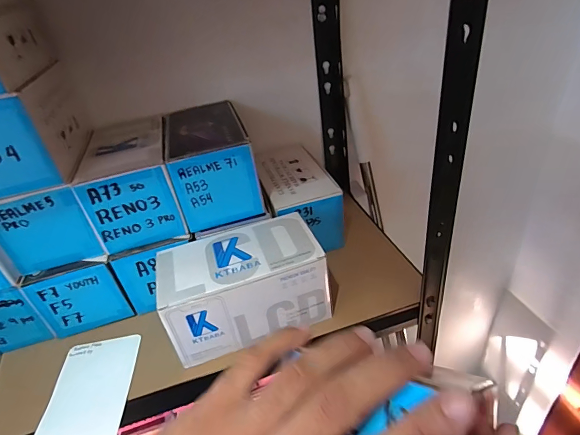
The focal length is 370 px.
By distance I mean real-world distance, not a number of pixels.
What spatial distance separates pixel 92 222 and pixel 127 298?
0.361 ft

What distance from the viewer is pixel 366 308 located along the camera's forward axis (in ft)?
1.446

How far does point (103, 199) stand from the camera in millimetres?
395

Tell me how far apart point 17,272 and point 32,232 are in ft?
0.173

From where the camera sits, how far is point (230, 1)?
49.9cm

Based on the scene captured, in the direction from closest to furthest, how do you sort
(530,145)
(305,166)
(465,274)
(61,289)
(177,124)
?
1. (61,289)
2. (177,124)
3. (305,166)
4. (530,145)
5. (465,274)

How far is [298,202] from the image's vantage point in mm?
480

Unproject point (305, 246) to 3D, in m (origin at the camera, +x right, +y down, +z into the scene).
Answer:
(0.016, 0.032, 0.397)

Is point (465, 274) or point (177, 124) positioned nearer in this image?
point (177, 124)

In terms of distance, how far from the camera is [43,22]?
1.370 feet

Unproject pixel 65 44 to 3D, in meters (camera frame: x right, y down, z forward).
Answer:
(-0.271, -0.209, 0.444)

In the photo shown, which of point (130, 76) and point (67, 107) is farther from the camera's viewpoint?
point (130, 76)

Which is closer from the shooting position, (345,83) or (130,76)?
(130,76)

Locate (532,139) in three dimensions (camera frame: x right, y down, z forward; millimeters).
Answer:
(540, -175, 820)

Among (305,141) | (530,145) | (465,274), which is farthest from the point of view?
(465,274)

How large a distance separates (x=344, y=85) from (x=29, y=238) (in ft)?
1.527

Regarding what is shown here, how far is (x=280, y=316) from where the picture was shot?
0.403 m

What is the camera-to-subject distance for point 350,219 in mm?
582

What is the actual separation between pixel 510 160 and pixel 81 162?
89.0 cm

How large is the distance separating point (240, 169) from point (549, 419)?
3.783 feet

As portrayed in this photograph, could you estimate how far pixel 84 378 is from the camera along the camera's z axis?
418mm

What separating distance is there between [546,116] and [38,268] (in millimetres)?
948

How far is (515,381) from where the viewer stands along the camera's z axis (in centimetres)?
110.0
